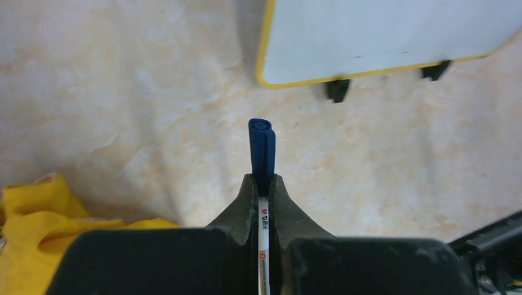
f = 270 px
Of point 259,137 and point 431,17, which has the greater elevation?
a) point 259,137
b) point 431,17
a)
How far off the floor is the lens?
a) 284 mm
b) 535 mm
a)
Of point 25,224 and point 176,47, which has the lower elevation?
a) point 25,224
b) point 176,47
b)
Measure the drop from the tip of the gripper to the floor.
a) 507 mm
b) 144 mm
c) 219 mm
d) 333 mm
b)
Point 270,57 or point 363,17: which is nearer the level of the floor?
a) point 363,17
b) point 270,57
b)
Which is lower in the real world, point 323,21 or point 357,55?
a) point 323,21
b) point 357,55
b)
